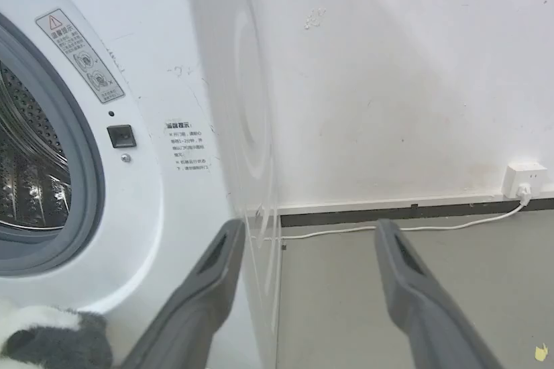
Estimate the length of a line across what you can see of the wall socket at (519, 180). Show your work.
Real span ≈ 10.6 cm
Edge pixels: (504, 180), (544, 180)
Apparent span = 544 − 504 = 40 px
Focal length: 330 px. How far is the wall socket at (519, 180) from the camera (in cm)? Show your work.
Depth = focal length × real span ÷ apparent span = 330 × 10.6 ÷ 40 = 87.5 cm
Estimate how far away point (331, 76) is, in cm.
78.1
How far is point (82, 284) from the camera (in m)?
0.415
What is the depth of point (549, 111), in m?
0.826
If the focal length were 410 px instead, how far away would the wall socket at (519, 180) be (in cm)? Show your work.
Depth = focal length × real span ÷ apparent span = 410 × 10.6 ÷ 40 = 108.7 cm
